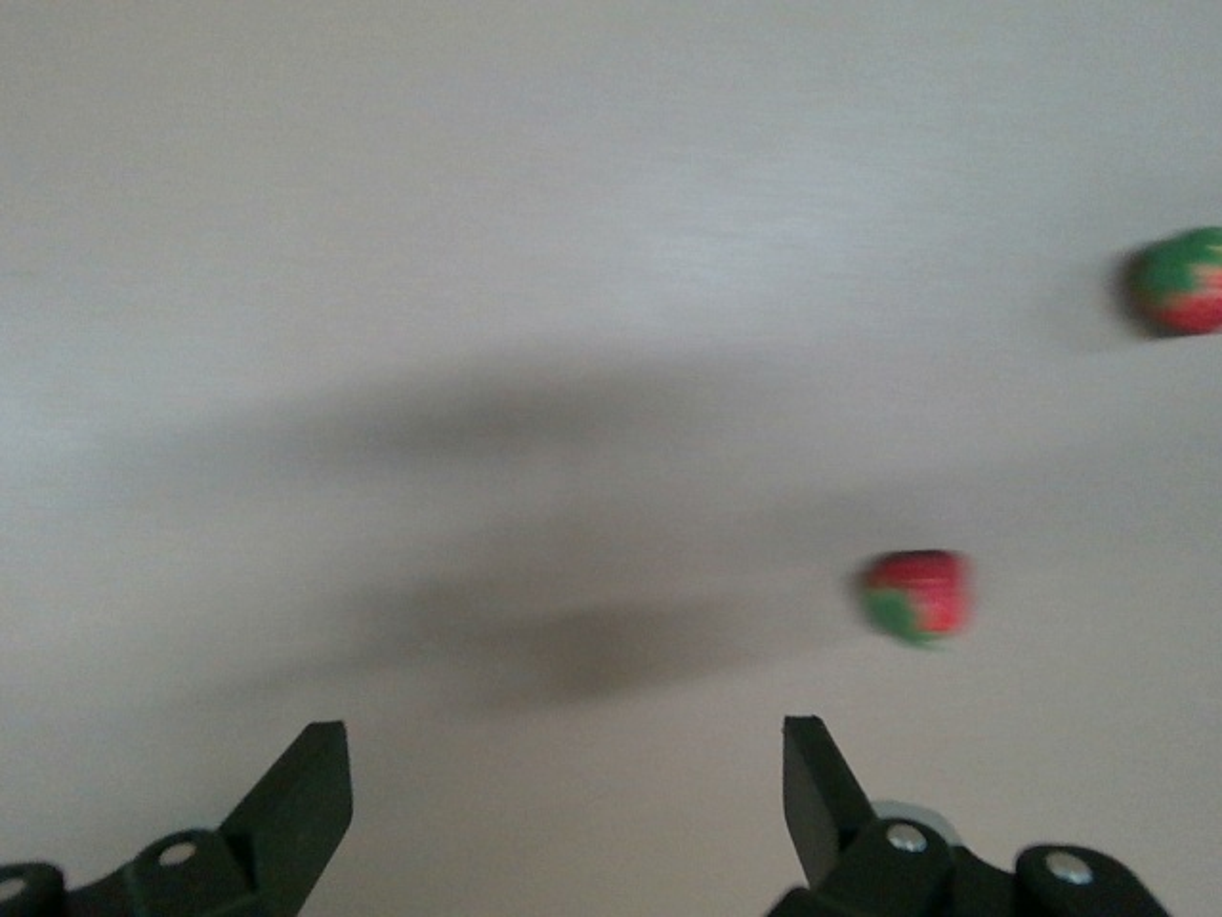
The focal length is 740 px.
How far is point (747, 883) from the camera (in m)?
0.287
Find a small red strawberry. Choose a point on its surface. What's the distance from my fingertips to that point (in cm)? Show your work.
Where the fingertips would meet: pixel (567, 730), depth ≈ 16.4 cm
Small red strawberry: pixel (913, 591), depth ≈ 24.5 cm
Forward = object depth − fingertip depth = 24.5 − 16.4 = 8.1 cm
Right of the fingertips ≈ 11.0 cm
Down from the fingertips ≈ -1.7 cm
Straight-line distance = √(forward² + right² + down²) = √(8.1² + 11.0² + (-1.7)²) = 13.8 cm
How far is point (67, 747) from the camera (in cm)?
28.5
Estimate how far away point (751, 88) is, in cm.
23.3
